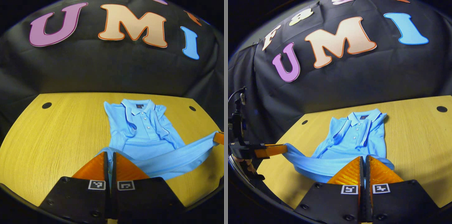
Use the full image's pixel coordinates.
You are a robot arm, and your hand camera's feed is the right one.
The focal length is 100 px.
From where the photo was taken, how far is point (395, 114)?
376mm

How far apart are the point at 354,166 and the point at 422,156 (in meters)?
0.21

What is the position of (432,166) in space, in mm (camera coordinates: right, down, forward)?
(215, 158, 126)

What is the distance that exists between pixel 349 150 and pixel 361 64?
16.92 inches

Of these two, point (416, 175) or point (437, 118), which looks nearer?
point (416, 175)

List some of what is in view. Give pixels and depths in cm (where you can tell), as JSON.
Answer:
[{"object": "hem", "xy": [320, 163], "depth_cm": 16.3}, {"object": "cable", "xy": [228, 101]}]

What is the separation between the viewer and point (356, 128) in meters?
0.38

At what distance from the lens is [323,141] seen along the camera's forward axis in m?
0.38

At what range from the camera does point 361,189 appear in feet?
0.20

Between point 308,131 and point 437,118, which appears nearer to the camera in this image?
point 437,118

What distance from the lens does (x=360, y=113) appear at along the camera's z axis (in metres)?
0.49

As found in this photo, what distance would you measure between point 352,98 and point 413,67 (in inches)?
15.00

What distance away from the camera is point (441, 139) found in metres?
0.17

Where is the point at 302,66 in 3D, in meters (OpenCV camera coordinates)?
(-0.258, -0.321, 0.537)

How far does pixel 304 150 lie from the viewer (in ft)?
1.27

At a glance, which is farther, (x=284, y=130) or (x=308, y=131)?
(x=284, y=130)

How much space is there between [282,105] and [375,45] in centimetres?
90.0

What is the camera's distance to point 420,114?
1.006 ft
